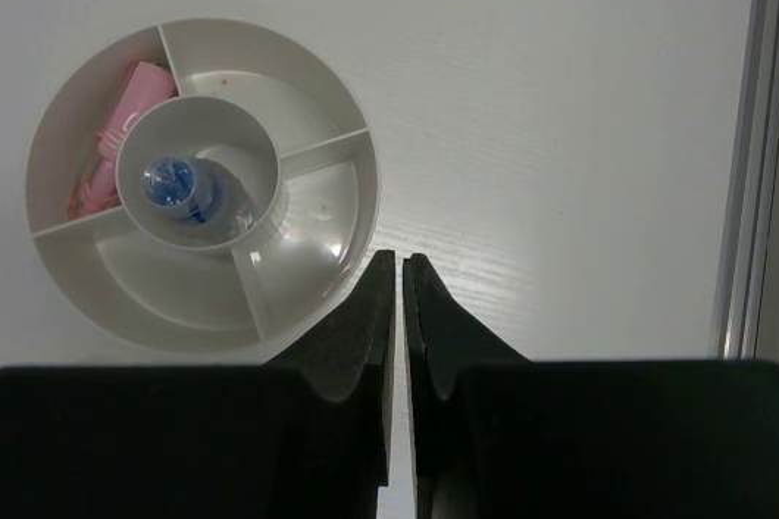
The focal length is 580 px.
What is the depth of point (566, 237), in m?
0.373
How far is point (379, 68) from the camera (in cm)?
36.6
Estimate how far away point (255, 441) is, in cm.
3.1
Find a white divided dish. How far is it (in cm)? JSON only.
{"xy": [158, 309], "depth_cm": 30.0}
